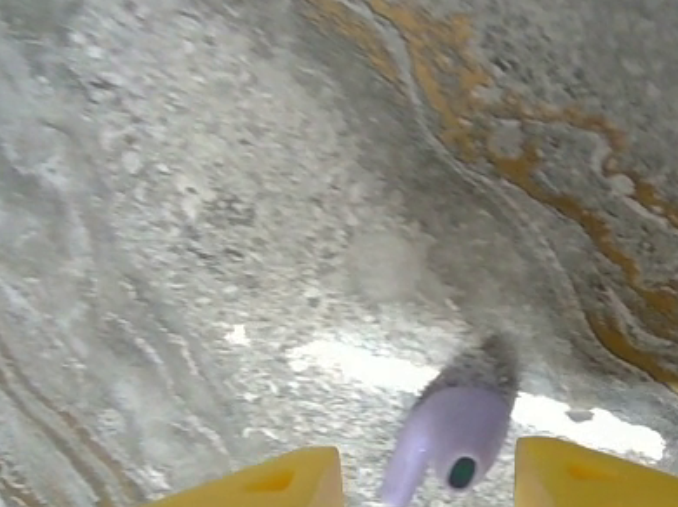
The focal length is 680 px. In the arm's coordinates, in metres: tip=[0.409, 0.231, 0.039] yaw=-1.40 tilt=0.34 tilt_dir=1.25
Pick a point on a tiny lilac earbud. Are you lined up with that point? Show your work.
Tiny lilac earbud: at (452, 438)
Going straight down, the gripper lands at: (459, 401)
Gap right in the image: about 0.000 m
Gap up in the image: about -0.005 m
Image right, in the arm's axes = (cos(yaw), sin(yaw)) = (cos(-1.40), sin(-1.40)) = (0.170, -0.985)
Image up, in the arm's axes = (-sin(yaw), cos(yaw)) = (0.985, 0.170)
Move = gap right * image right + gap up * image up = 0.000 * (0.170, -0.985) + (-0.005) * (0.985, 0.170) = (-0.005, -0.001) m
New position = tip + move = (0.409, 0.231) + (-0.005, -0.001) = (0.404, 0.230) m
Length of the move = sqrt((-0.005)^2 + (-0.001)^2) = 0.005 m
Lined up (within 0.02 m)? 0.005 < 0.02, so yes
